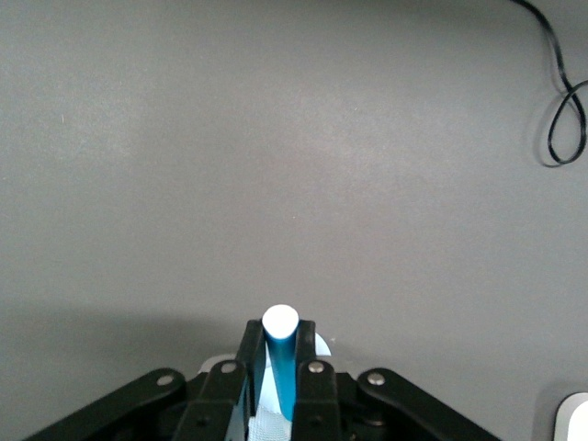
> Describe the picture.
A black gripper holds a blue cylinder with a white end above a plain grey surface, with a looped black cable at the upper right and part of a white object at the lower right.
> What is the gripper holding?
The gripper is holding a blue cylindrical object with a white round end, which looks like a marker.
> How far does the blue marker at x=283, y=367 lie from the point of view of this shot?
16 centimetres
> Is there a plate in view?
No, there isn't.
